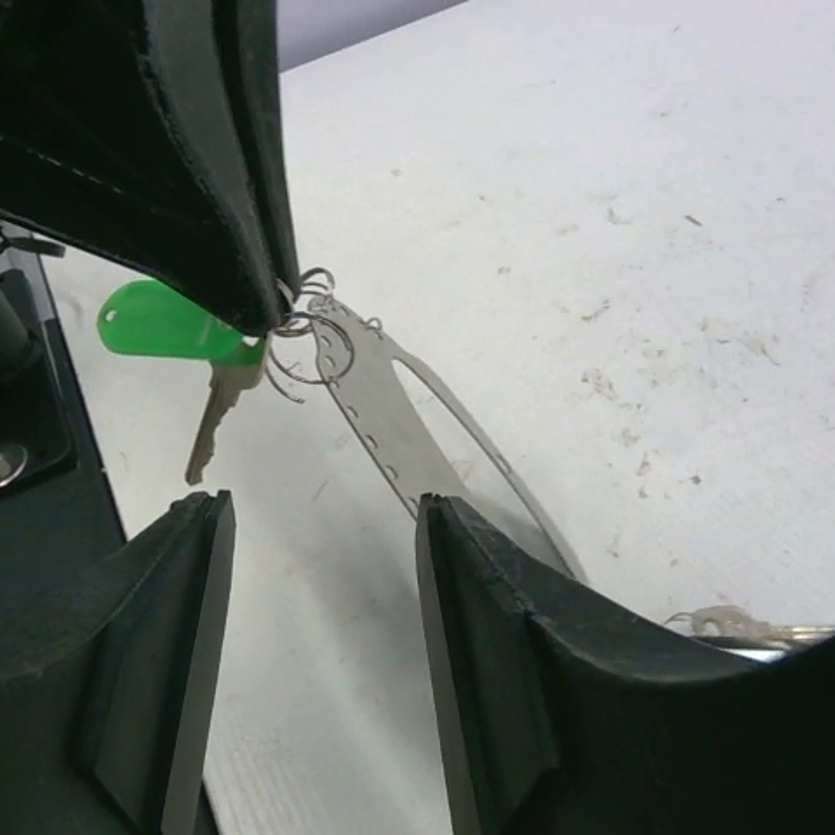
Q1. If the camera wanted to lean toward the green key at pixel x=153, y=324, which way would it lean, left or right?
A1. left

Q2. If a printed copy of the photo were rotated by 180 degrees once, where would the green key at pixel x=153, y=324 be, left or right?
A2. right

